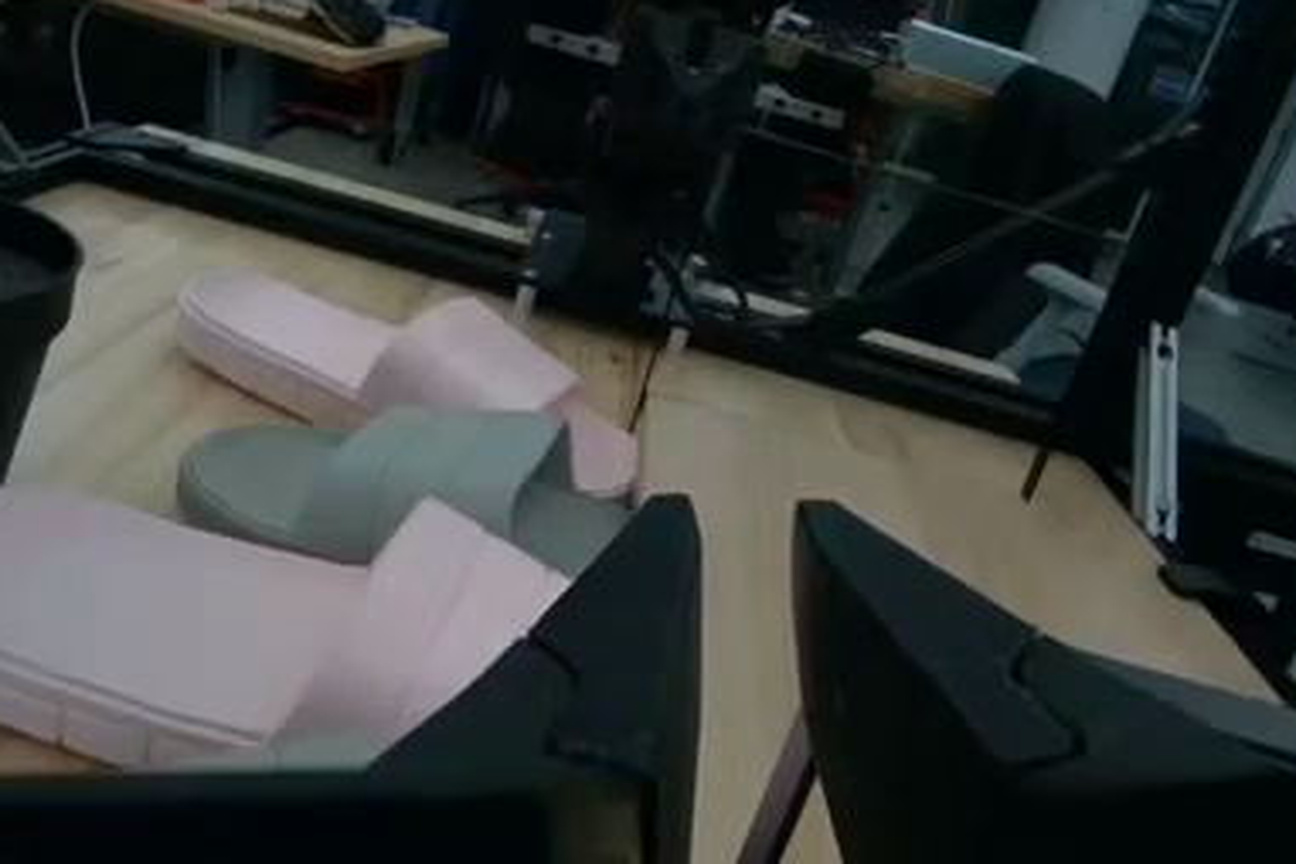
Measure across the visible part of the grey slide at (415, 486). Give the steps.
Actual size ≈ 15.8 cm
Edge pixels: (182, 472), (596, 497)
Size in the image = √((596 − 182)² + (497 − 472)²) = 415 px
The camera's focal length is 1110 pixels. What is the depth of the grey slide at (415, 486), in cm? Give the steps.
Distance from the camera = focal length × actual size ÷ size in the image = 1110 × 15.8 ÷ 415 = 42.3 cm
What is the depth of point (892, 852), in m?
0.078
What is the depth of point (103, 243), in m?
0.654
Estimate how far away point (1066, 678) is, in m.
0.070
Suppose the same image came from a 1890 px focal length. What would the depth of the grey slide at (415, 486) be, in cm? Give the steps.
Distance from the camera = focal length × actual size ÷ size in the image = 1890 × 15.8 ÷ 415 = 72.0 cm
